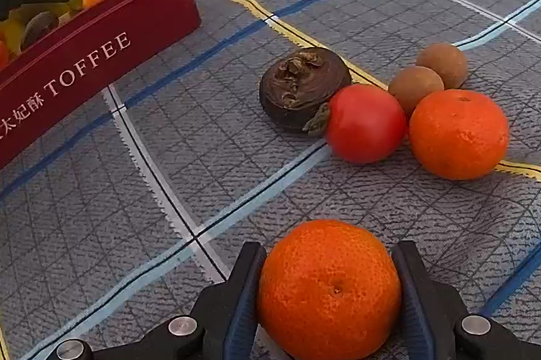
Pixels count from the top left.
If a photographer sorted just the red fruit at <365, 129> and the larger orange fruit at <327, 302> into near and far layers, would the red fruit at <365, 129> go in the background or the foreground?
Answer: the background
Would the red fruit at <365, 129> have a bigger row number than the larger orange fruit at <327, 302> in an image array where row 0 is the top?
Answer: no
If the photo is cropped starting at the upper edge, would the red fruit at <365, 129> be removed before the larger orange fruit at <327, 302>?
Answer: yes
